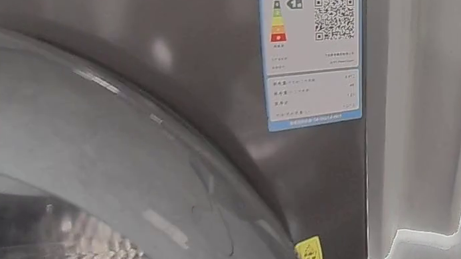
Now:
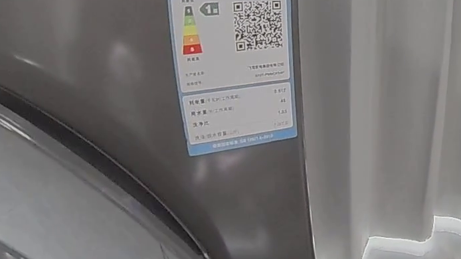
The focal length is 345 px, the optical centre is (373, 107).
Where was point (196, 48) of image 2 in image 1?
[282, 37]
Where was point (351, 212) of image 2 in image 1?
[382, 203]
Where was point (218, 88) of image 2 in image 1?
[298, 72]
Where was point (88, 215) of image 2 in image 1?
[183, 179]
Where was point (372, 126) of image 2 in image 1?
[405, 122]
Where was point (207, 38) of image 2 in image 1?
[291, 29]
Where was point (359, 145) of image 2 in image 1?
[392, 139]
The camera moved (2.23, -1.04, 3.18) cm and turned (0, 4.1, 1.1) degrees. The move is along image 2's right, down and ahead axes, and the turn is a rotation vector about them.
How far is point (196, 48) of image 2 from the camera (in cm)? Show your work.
Match in image 1: (282, 37)
Lens distortion: too large to triangulate
Depth by eye ~ 17.0 cm
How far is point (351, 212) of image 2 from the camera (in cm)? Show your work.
Match in image 1: (382, 203)
Lens distortion: small
Corrected for the turn = (382, 203) rotated by (0, -4.1, -1.1) degrees = (359, 203)
Parallax in y = 203 - 212 = -9 px, too small to triangulate
Depth by eye ~ 78.4 cm
